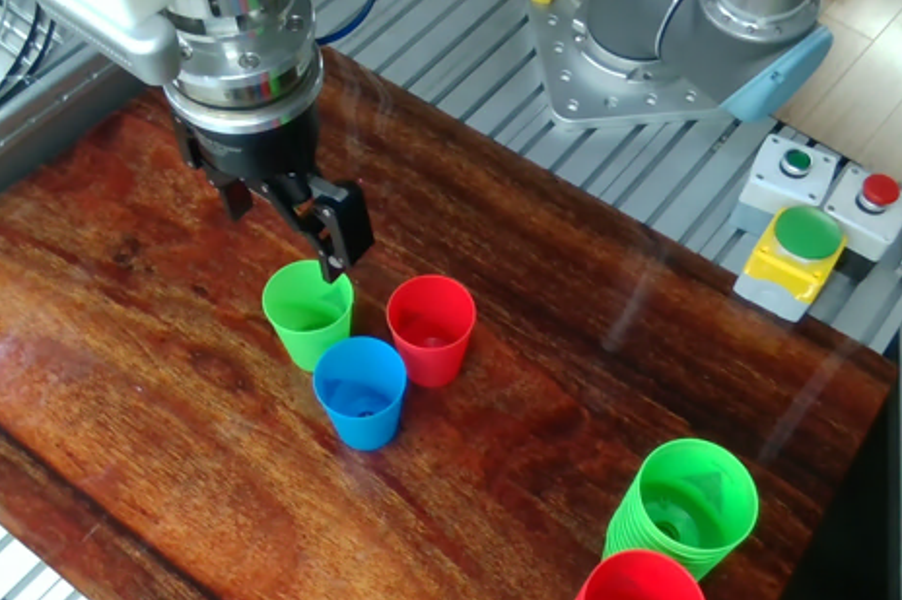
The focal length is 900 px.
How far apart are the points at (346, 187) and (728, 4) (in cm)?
47.0
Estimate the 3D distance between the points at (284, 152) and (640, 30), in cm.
54.9
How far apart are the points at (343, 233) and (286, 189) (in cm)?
4.5
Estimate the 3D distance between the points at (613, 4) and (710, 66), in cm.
13.4
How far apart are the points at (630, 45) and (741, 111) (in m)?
0.156
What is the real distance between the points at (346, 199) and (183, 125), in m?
0.128
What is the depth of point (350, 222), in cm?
56.1
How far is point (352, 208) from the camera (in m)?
0.555
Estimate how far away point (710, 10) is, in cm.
84.3
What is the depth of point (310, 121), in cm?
52.6
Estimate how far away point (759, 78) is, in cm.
85.7
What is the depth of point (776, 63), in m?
0.847
